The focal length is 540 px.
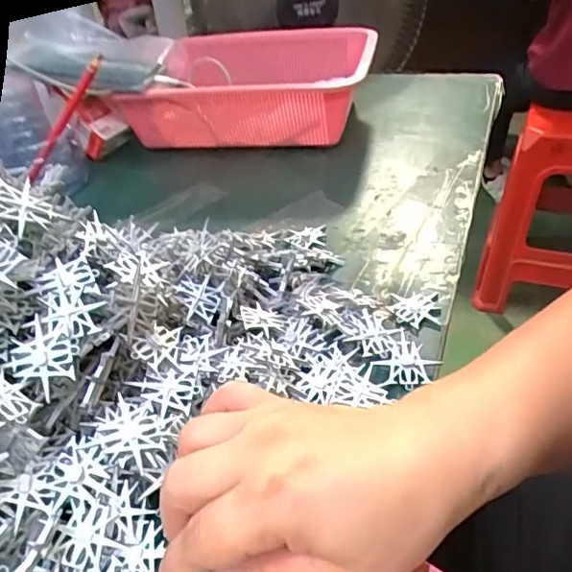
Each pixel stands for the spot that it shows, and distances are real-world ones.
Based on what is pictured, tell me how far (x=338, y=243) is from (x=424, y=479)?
28.2 cm

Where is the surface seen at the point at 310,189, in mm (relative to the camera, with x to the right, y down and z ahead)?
(25, -99, 551)

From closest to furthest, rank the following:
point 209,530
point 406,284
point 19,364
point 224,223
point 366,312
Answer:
point 209,530, point 19,364, point 366,312, point 406,284, point 224,223

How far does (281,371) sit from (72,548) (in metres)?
0.138

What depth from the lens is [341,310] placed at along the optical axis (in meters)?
0.367

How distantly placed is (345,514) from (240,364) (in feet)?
0.465

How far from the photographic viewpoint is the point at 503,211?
1.291 metres

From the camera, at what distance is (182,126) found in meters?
0.596

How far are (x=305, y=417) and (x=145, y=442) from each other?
94 mm

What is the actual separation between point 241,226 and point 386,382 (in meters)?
0.220

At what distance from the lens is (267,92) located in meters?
0.535

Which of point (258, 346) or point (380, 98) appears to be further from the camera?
point (380, 98)

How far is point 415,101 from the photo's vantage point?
69.0cm

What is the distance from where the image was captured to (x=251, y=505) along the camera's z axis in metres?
0.187

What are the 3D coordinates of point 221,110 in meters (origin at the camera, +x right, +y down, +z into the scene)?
(-0.068, -0.185, 0.568)

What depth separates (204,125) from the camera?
58.8 cm

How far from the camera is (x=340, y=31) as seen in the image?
64.8 cm

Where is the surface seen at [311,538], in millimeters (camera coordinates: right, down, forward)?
(9, 86, 182)

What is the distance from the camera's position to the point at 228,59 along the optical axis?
29.10 inches

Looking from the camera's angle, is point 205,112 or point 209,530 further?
point 205,112

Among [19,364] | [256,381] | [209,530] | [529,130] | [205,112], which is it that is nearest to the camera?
[209,530]

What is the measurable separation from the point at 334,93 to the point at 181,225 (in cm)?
19.8

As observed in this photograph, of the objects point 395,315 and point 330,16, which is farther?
point 330,16
